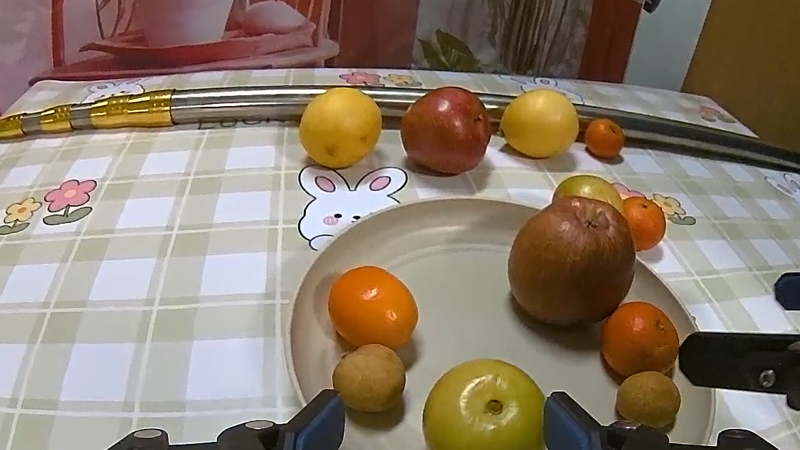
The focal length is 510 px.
Operator: Which way should someone move the big brown-red apple at 571,261 so it appears centred left-to-right in the photo, with the camera unchanged?
Robot: Left
Operator: Which horizontal direction in the frame leads the green apple at 483,422 to the small mandarin?
Robot: Right
Operator: Is the red apple at 446,130 more than 10 centimetres wide from edge to edge?
Robot: No
